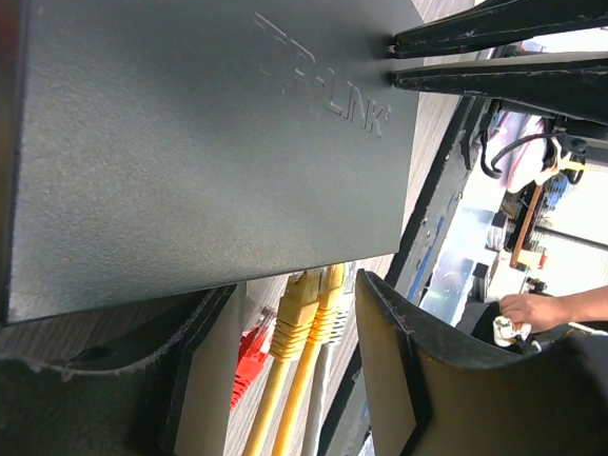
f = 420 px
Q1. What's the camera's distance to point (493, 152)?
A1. Approx. 20.3 inches.

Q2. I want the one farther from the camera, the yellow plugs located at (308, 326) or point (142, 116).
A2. The yellow plugs located at (308, 326).

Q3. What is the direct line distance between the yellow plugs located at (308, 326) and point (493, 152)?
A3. Approx. 18.0 inches.

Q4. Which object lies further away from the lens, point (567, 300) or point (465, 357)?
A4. Point (567, 300).

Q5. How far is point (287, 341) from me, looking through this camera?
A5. Approx. 5.6 inches.

